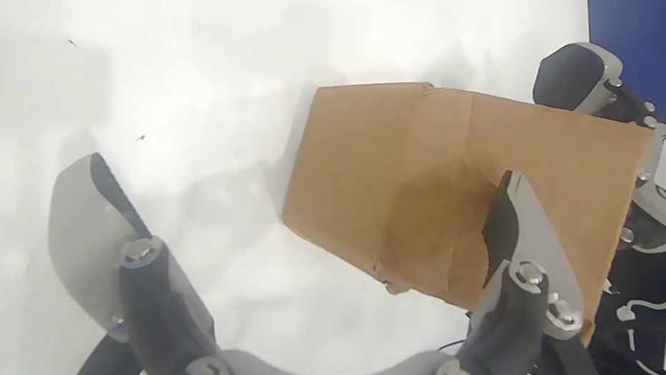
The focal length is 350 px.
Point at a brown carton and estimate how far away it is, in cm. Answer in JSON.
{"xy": [393, 154], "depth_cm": 15.1}
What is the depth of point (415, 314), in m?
0.275
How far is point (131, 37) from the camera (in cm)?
15.2
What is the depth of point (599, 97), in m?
0.223
